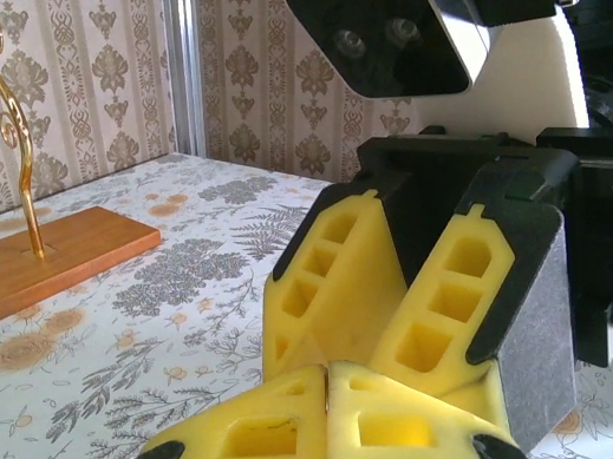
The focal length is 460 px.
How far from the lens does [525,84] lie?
0.124m

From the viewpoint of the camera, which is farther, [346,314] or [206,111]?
[206,111]

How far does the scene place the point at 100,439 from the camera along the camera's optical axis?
297 mm

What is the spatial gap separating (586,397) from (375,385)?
1.086ft

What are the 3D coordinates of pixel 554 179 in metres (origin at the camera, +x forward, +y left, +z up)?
(0.105, -0.058, 0.012)

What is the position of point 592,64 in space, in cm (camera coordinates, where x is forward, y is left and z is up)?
(16.8, -10.8, 6.3)

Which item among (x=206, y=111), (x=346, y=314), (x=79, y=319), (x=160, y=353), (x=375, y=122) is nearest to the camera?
(x=346, y=314)

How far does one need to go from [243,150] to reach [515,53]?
76.8 cm

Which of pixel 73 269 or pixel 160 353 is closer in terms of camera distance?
pixel 160 353

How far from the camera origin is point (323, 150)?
77.9 centimetres

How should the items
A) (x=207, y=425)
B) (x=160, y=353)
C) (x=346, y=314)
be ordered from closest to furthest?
1. (x=207, y=425)
2. (x=346, y=314)
3. (x=160, y=353)

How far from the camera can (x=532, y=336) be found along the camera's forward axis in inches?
3.75

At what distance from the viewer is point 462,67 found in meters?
0.105

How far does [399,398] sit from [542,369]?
0.046 meters

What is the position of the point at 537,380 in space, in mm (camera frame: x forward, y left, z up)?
(101, -51, -34)

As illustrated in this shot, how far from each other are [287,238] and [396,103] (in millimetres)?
288

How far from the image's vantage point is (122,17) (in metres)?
0.713

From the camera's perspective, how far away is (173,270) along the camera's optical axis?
19.01 inches

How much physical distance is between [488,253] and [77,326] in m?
0.387

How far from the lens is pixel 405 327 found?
0.332ft

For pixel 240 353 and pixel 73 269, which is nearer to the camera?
pixel 240 353

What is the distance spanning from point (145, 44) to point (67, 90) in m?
0.169

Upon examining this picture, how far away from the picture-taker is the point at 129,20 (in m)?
0.726
